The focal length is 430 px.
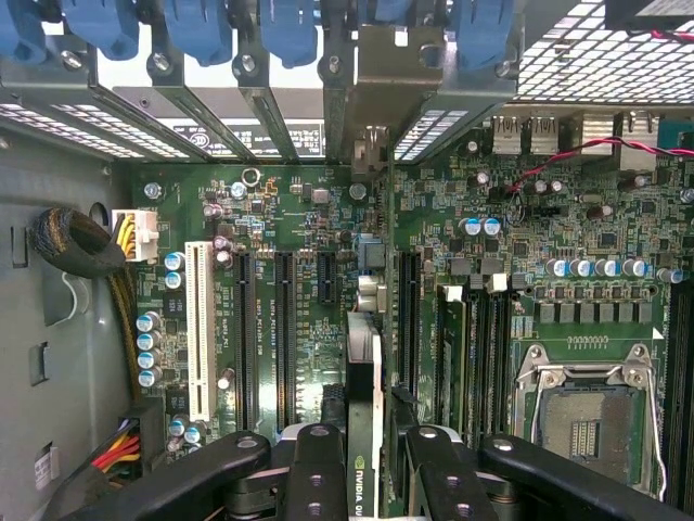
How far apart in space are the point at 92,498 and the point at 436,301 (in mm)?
168

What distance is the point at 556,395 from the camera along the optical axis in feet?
0.725

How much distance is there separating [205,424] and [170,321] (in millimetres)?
55

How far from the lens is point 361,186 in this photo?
0.211 metres

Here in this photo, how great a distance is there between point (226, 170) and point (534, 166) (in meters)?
0.153

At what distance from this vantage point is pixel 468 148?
0.202 m

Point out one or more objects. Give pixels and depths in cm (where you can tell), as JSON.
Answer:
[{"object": "motherboard", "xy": [304, 216], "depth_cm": 21.2}, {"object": "gpu", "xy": [363, 370]}]

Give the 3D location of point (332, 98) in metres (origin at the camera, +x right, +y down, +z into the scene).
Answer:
(-0.004, -0.044, 0.112)

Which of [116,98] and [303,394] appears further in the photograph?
[303,394]

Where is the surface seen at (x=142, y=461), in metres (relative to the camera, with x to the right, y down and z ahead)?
(-0.093, 0.090, 0.193)

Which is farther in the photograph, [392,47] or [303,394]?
[303,394]

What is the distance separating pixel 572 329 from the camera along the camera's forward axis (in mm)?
220

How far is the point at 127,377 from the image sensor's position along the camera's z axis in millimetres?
213

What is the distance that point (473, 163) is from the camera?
0.212 m

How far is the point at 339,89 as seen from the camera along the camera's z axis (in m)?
0.104

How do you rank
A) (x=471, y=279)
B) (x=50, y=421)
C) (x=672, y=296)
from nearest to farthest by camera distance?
1. (x=50, y=421)
2. (x=471, y=279)
3. (x=672, y=296)

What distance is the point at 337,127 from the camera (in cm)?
14.4

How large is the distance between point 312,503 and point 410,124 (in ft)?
0.347
